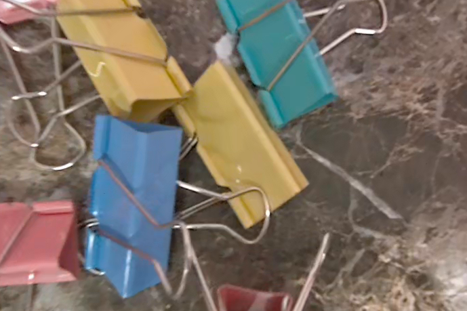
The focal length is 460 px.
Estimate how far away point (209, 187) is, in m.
0.170
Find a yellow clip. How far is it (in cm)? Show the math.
Location: (246, 157)
Endpoints: (197, 80), (278, 207)
Size in the image = sqrt((278 - 197)^2 + (207 - 80)^2) = 151 px
True size ≈ 4.9 cm
Distance from the camera = focal length * true size / size in the image = 460 * 4.9 / 151 = 14.9 cm
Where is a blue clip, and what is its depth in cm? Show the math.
Location: (137, 148)
Endpoints: (89, 204), (173, 212)
Size in the image = sqrt((173 - 89)^2 + (212 - 204)^2) = 84 px
True size ≈ 2.9 cm
Distance from the camera = focal length * true size / size in the image = 460 * 2.9 / 84 = 15.9 cm
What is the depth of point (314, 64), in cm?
15.6
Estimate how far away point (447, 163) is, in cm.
17.5
